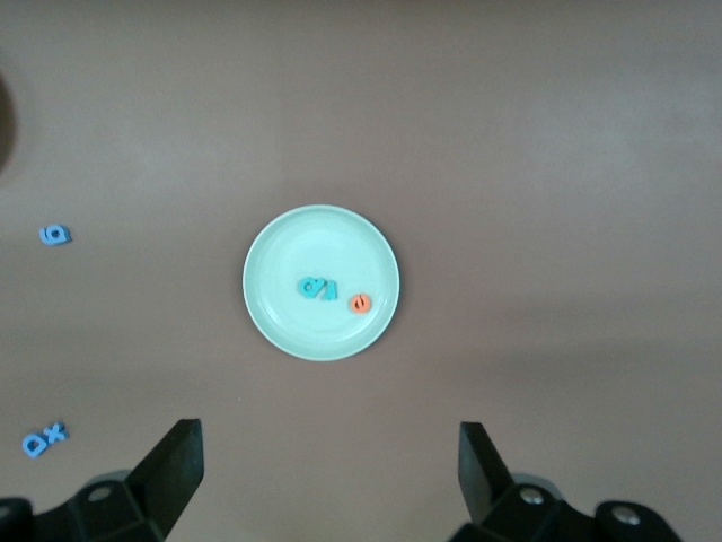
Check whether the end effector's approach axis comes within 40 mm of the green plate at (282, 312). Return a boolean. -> False
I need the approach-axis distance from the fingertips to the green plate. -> 412 mm
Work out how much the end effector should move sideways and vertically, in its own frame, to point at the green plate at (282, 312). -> Left by 92 mm; down by 40 mm
